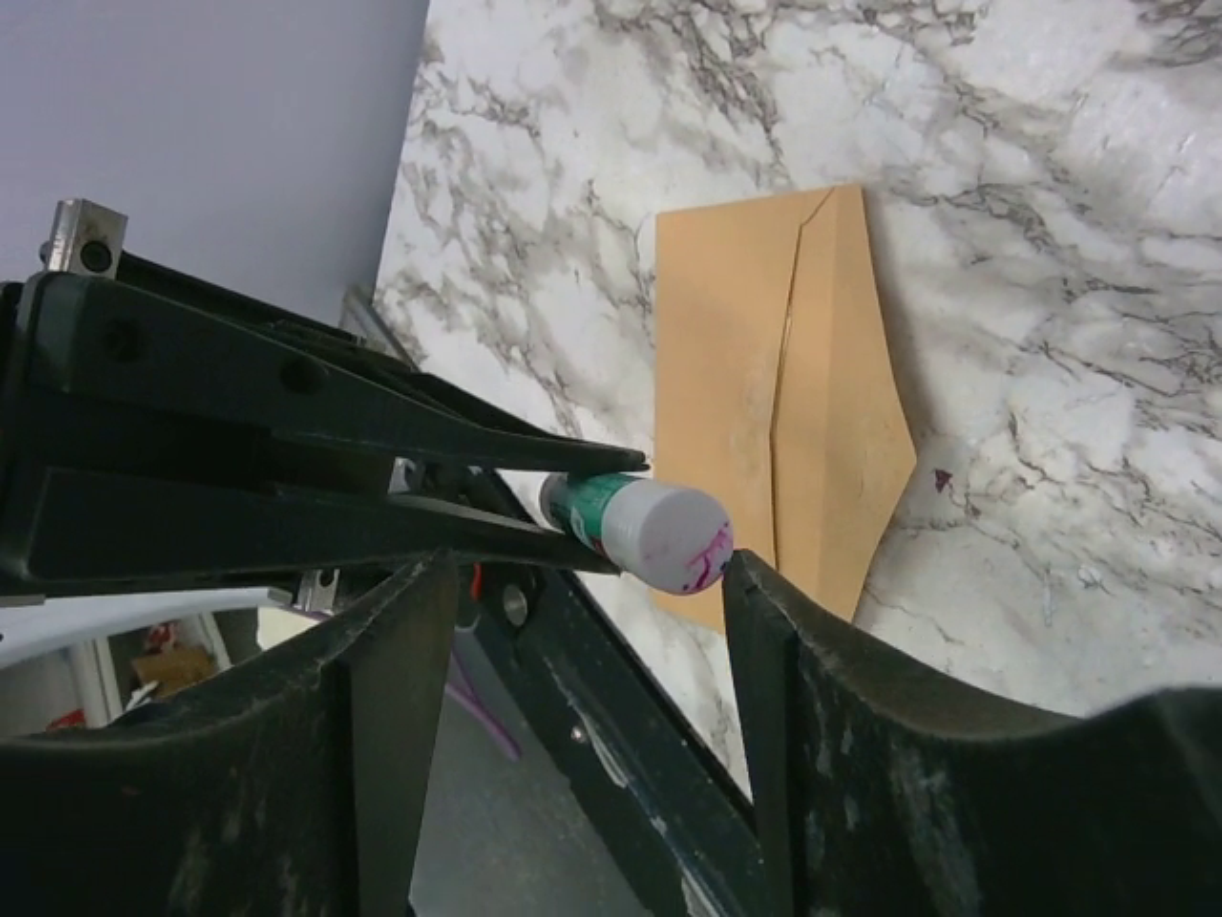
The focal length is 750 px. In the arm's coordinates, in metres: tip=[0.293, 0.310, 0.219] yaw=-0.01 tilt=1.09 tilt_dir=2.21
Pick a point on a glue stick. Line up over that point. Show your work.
Glue stick: pixel (663, 533)
Going straight down, the gripper lands at: (615, 556)
Error right in the image ≈ 0.019 m
Error up in the image ≈ 0.007 m
Image right, in the arm's axes = (cos(yaw), sin(yaw)) = (cos(-0.01), sin(-0.01)) = (1.000, -0.010)
Image up, in the arm's axes = (-sin(yaw), cos(yaw)) = (0.010, 1.000)
Move = error right × image right + error up × image up = 0.019 × (1.000, -0.010) + 0.007 × (0.010, 1.000) = (0.019, 0.007) m
Target = tip + move = (0.293, 0.310) + (0.019, 0.007) = (0.312, 0.317) m
Length of the move = √(0.019² + 0.007²) = 0.02025 m
Lined up before the move (within 0.02 m)? 0.02025 ≥ 0.02, so no
